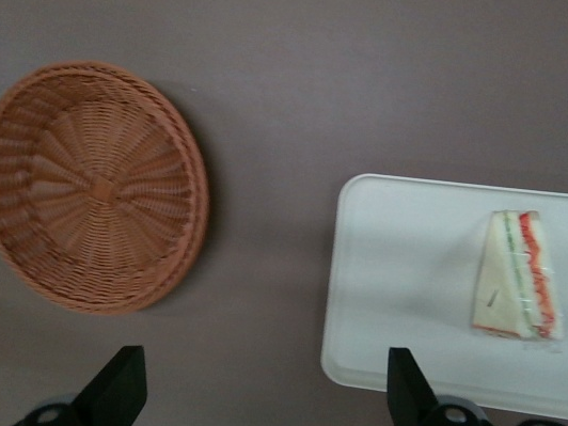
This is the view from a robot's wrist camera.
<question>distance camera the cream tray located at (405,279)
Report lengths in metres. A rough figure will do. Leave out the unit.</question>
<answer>0.49</answer>
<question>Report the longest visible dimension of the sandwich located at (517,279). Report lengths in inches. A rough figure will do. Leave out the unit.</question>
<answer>6</answer>
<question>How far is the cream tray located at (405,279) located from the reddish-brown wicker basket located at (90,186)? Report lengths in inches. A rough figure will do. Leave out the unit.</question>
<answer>16</answer>
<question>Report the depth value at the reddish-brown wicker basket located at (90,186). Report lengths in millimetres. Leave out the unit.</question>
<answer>514</answer>
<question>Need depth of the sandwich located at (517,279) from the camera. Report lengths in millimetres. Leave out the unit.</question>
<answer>455</answer>
